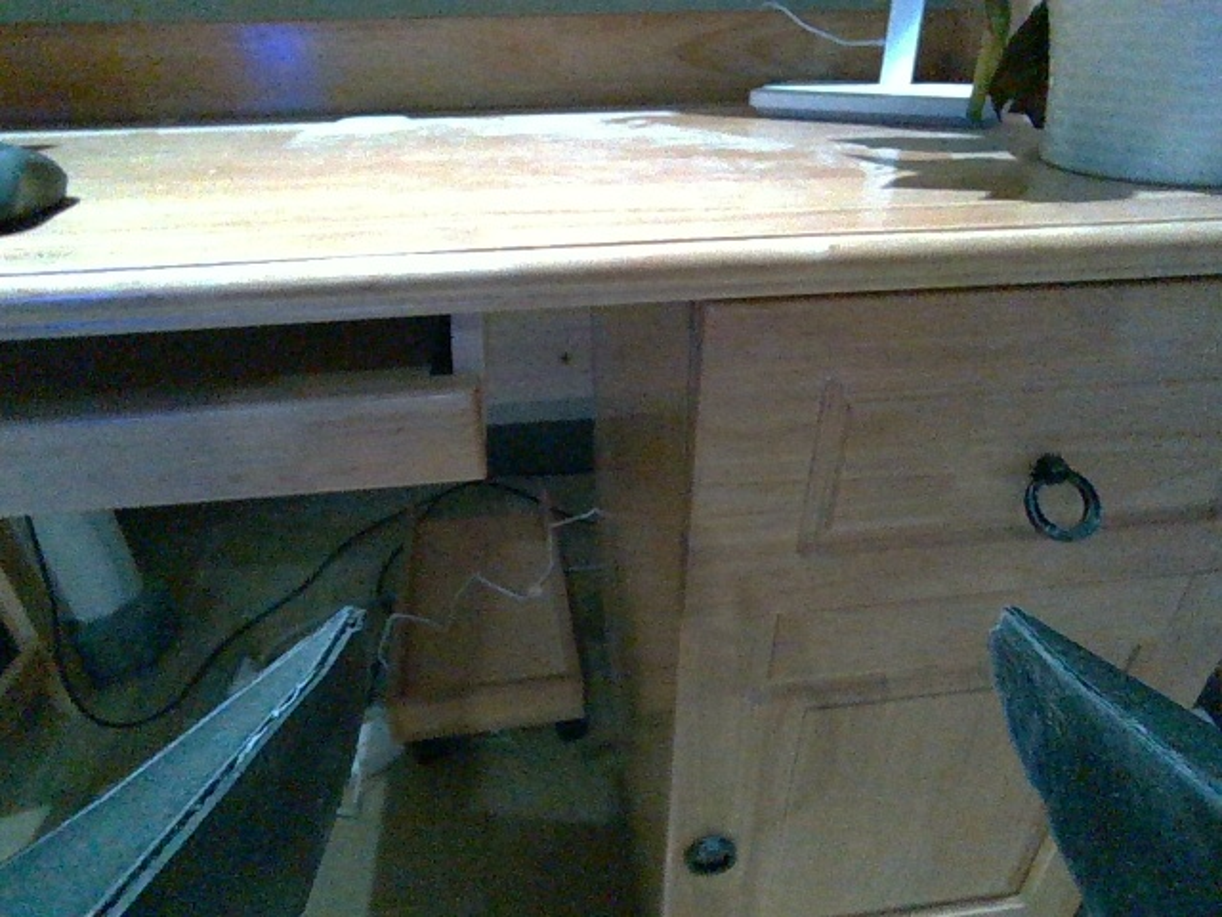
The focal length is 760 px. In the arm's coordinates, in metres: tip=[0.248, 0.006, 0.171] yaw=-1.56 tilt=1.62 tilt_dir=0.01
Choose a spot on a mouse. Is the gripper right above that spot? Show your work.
Mouse: pixel (31, 176)
Spot straight below the gripper: (670, 721)
Offset right in the image ≈ -0.293 m
Offset up in the image ≈ 0.312 m
Image right, in the arm's axes = (cos(yaw), sin(yaw)) = (cos(-1.56), sin(-1.56)) = (0.011, -1.000)
Image up, in the arm's axes = (-sin(yaw), cos(yaw)) = (1.000, 0.011)
Move = offset right × image right + offset up × image up = -0.293 × (0.011, -1.000) + 0.312 × (1.000, 0.011) = (0.309, 0.296) m
Target = tip + move = (0.248, 0.006) + (0.309, 0.296) = (0.557, 0.302) m
Length of the move = √(0.309² + 0.296²) = 0.428 m
Lined up (within 0.02 m)? 0.428 ≥ 0.02, so no
